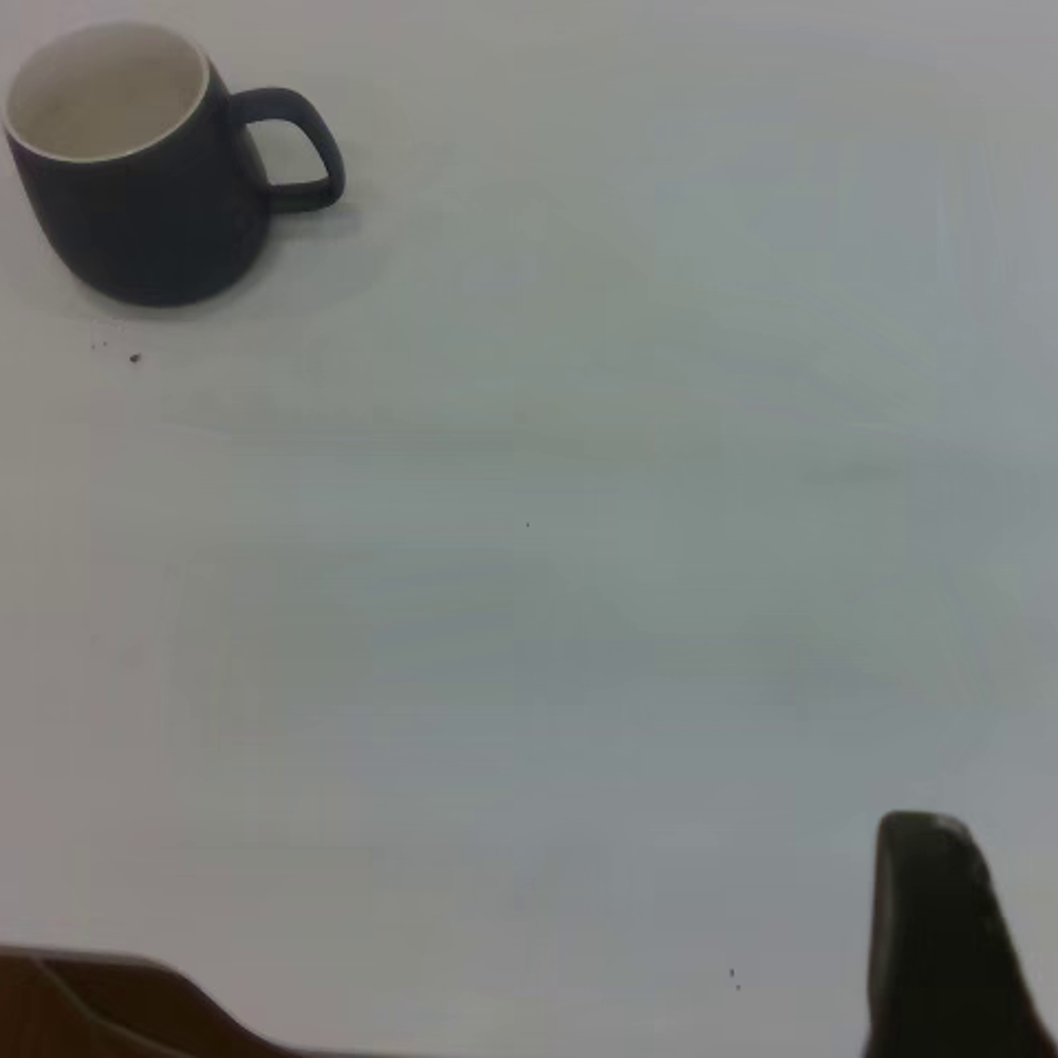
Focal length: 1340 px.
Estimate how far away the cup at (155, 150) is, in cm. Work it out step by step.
Real size ≈ 9.7 cm
Endpoints: (47, 237), (228, 92)
Apparent size = √((228 - 47)² + (237 - 92)²) = 232 px
Distance = focal length × real size / apparent size = 1340 × 9.7 / 232 = 56.0 cm
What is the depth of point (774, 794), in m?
0.469
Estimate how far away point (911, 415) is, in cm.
54.1
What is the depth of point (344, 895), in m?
0.455
